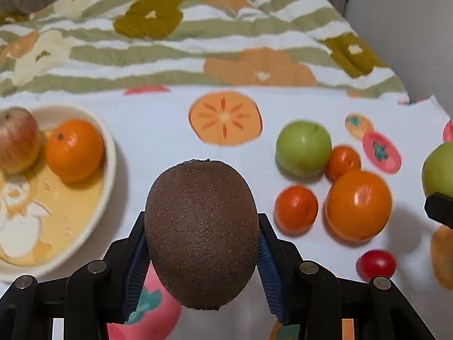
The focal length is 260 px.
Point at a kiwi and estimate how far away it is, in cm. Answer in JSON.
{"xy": [201, 217], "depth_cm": 9.2}
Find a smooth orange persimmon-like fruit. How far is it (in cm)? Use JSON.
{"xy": [74, 149], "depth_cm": 20.2}
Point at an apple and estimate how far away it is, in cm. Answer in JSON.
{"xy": [303, 147], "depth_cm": 21.0}
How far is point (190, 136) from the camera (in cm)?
27.0
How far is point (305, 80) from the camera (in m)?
0.594
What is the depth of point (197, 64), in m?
0.638
